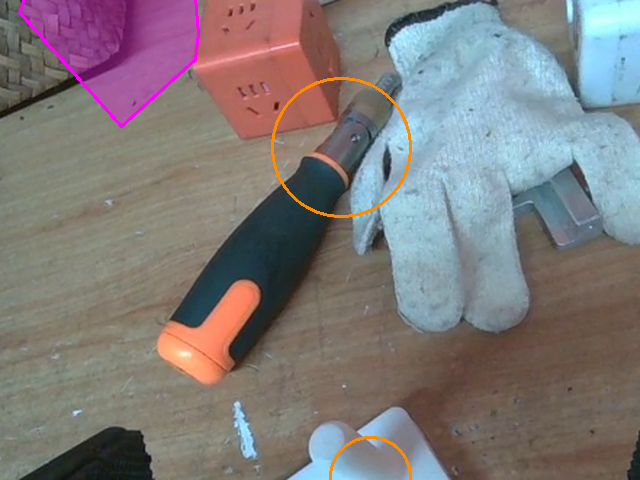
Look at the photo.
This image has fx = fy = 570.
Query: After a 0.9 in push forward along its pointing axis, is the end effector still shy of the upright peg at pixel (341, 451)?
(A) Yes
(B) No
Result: A
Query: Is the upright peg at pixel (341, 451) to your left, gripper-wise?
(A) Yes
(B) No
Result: A
